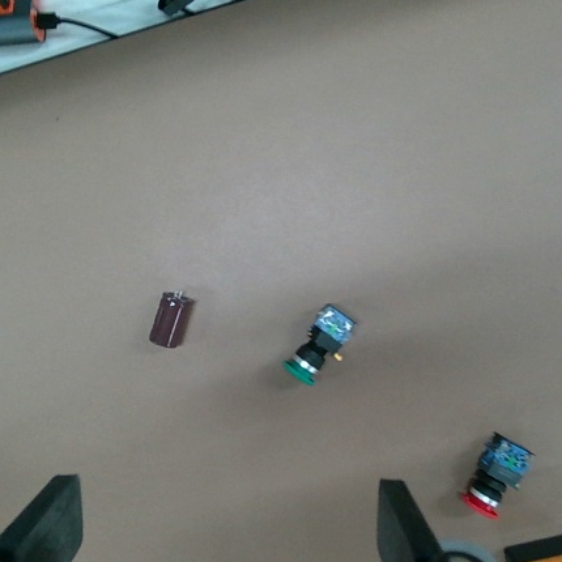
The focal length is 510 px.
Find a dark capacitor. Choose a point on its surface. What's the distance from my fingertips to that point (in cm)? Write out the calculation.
Where the fingertips would meet: pixel (234, 489), depth ≈ 16.4 cm
Dark capacitor: pixel (175, 309), depth ≈ 50.1 cm
Ahead = object depth − fingertip depth = 50.1 − 16.4 = 33.7 cm
Right of the fingertips ≈ -8.0 cm
Down from the fingertips ≈ -5.6 cm
Total distance = √(ahead² + right² + down²) = √(33.7² + (-8.0)² + (-5.6)²) = 35.1 cm
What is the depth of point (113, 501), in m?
0.55
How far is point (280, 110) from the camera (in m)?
0.50
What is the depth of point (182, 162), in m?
0.51
